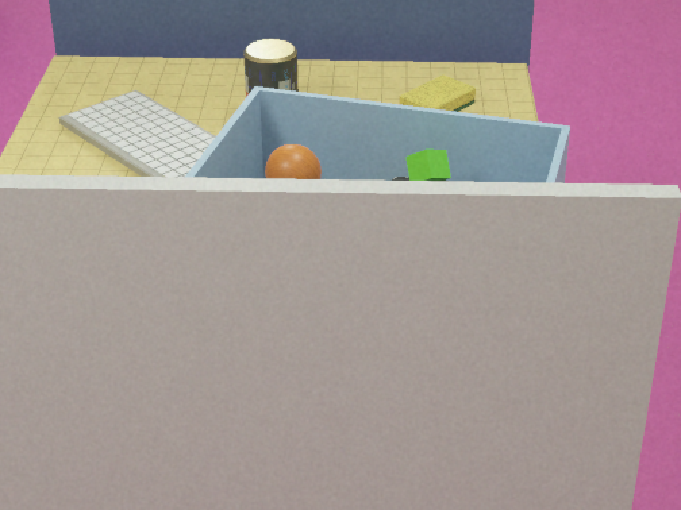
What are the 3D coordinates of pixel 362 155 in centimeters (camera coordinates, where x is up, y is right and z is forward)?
(12.0, 2.7, 153.9)

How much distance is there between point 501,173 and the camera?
4.918ft

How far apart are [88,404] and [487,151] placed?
596 millimetres

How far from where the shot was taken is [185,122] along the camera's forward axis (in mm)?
1792

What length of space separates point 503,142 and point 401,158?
12.7cm

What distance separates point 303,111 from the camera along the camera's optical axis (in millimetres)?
1529

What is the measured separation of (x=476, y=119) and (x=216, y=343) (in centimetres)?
52.8

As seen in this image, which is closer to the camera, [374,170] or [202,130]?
[374,170]

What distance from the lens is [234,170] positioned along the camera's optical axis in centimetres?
148.3

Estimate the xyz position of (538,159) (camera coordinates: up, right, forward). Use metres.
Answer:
(0.111, 0.230, 1.476)

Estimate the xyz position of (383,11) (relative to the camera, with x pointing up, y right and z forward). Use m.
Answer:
(0.384, 0.067, 2.010)

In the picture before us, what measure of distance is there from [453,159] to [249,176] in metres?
0.246

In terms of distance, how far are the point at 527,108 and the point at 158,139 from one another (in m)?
0.536

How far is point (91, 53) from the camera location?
2.069 metres

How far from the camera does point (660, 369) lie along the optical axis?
2.749 metres

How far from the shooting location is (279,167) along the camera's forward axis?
1409mm

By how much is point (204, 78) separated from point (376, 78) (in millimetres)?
260

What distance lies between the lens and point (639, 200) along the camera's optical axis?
38.63 inches

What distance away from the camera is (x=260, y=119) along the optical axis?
1.548m
